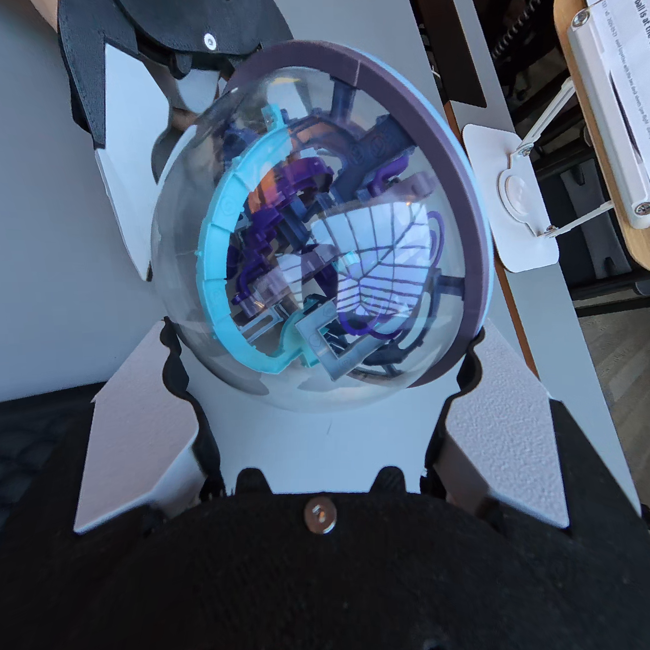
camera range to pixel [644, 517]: 155.1 cm
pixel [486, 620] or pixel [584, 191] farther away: Pixel [584, 191]
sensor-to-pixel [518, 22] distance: 124.5 cm
